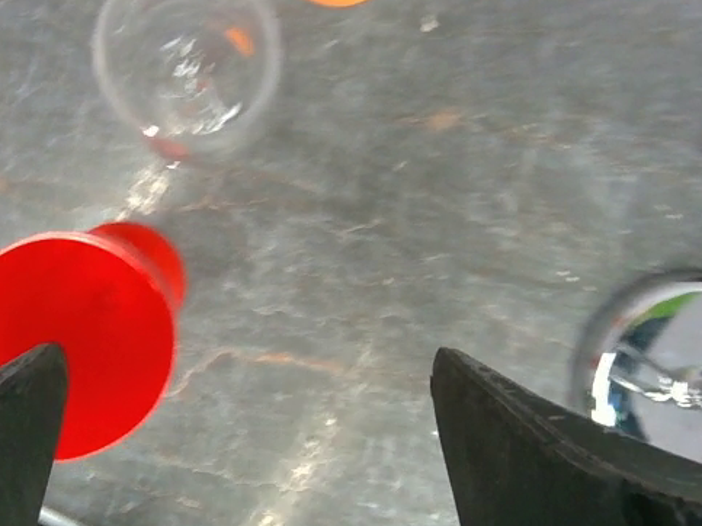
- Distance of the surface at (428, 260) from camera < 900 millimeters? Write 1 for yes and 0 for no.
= 1
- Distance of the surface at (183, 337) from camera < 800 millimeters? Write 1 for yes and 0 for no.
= 1
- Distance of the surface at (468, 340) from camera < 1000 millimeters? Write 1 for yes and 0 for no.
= 1
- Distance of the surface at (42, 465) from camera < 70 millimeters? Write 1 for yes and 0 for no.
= 0
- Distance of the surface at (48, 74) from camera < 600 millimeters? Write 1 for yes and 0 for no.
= 1
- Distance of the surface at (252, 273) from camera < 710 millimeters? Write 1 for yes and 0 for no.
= 1
